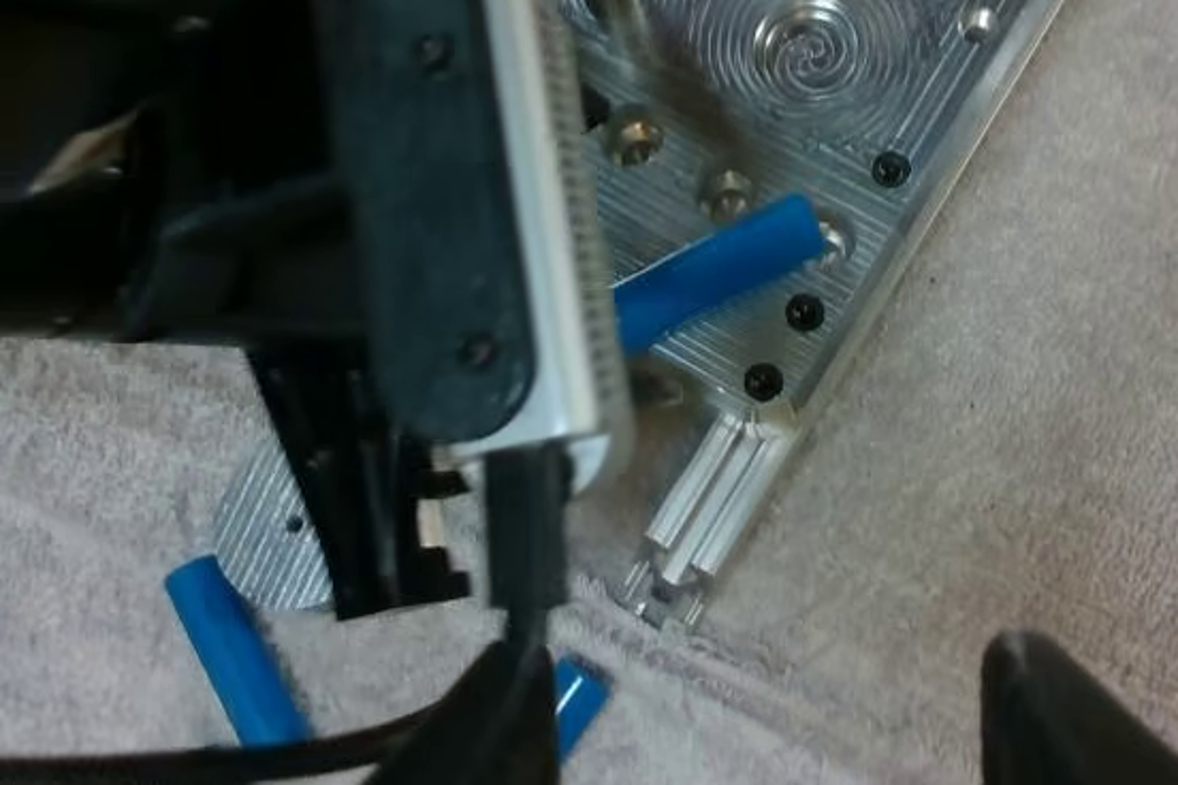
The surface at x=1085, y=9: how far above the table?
Approx. 0.0 inches.
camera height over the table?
Approx. 15.7 inches.
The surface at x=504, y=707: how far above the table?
Approx. 11.8 inches.
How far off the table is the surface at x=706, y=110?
Approx. 2.3 inches.
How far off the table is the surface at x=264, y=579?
Approx. 1.1 inches.
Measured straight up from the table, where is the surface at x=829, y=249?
Approx. 2.3 inches.
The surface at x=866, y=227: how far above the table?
Approx. 2.3 inches.
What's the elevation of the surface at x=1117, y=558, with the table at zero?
Approx. 0.0 inches.
